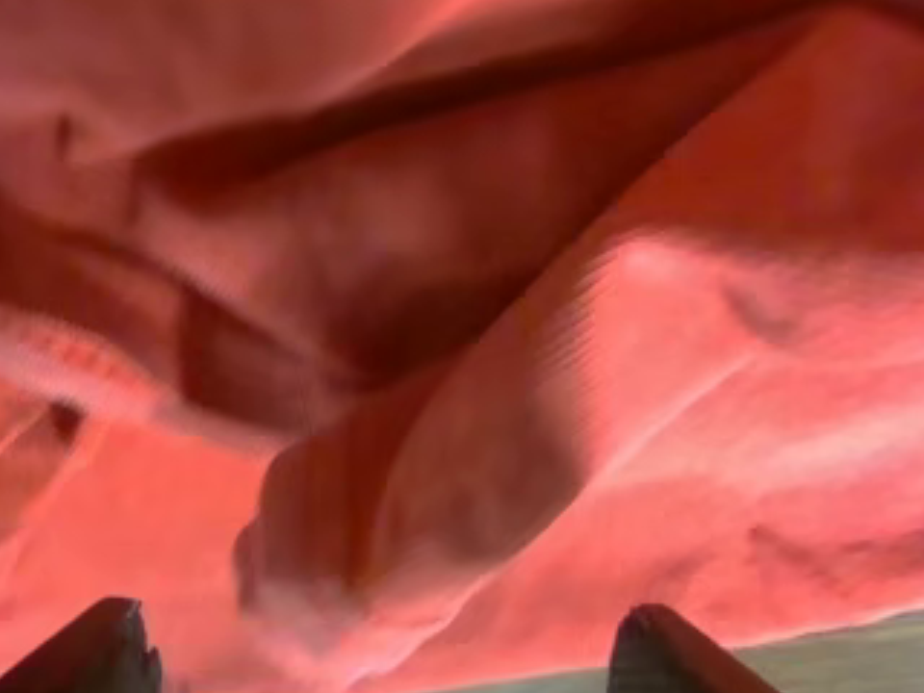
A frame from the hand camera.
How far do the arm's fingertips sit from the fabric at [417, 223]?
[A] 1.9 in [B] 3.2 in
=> A
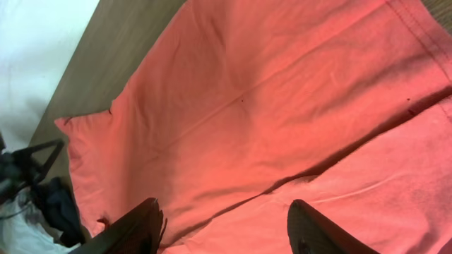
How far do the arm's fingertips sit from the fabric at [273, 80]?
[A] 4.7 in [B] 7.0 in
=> B
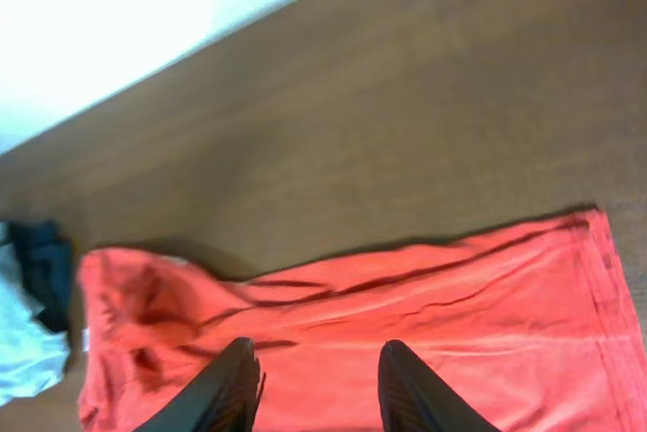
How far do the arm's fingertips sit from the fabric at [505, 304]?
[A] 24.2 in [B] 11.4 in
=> B
